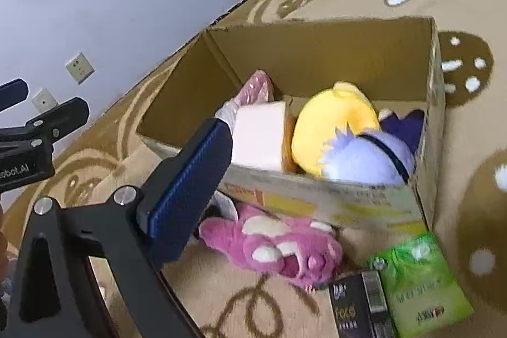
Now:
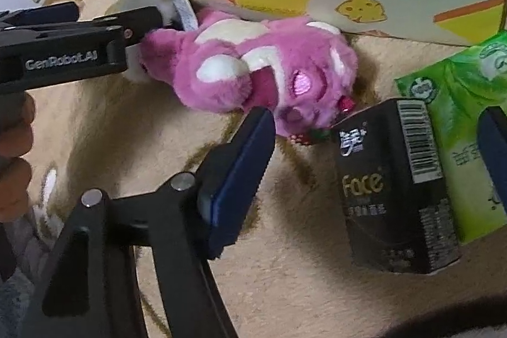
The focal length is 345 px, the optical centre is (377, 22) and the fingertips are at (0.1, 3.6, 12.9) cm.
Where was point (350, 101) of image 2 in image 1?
[339, 268]
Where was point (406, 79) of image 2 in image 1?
[370, 257]
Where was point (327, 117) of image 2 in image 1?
[326, 277]
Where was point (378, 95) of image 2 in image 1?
[355, 264]
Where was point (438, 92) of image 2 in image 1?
[387, 265]
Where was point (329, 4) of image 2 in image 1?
[324, 215]
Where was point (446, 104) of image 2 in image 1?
[392, 271]
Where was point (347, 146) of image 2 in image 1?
[336, 293]
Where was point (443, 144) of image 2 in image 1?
[390, 291]
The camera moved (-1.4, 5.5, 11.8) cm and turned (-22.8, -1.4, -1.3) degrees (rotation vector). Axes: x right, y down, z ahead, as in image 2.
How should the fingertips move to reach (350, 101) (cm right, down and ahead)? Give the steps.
Match in image 1: (339, 268)
Lens distortion: too large to triangulate
Depth by eye: about 14.5 cm
Right of the camera = (x - centre x) * depth / focal length = (350 - 377) * 14.5 / 345 = -1.1 cm
Down from the camera = (y - centre y) * depth / focal length = (101 - 22) * 14.5 / 345 = 3.3 cm
From the fingertips = (right, down, depth) - fingertips = (-1.1, 3.3, 14.5) - (0.1, 3.6, 12.9) = (-1.2, -0.3, 1.6) cm
Would closing now pinch that exact spot? no
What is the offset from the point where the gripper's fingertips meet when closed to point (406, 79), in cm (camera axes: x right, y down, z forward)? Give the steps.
Match in image 1: (370, 257)
Lens distortion: too large to triangulate
Depth by eye: about 14.1 cm
Right of the camera = (x - centre x) * depth / focal length = (406 - 377) * 14.1 / 345 = 1.2 cm
Down from the camera = (y - centre y) * depth / focal length = (79 - 22) * 14.1 / 345 = 2.3 cm
From the fingertips = (right, down, depth) - fingertips = (1.2, 2.3, 14.1) - (0.1, 3.6, 12.9) = (1.1, -1.3, 1.2) cm
Would closing now pinch that exact spot? maybe
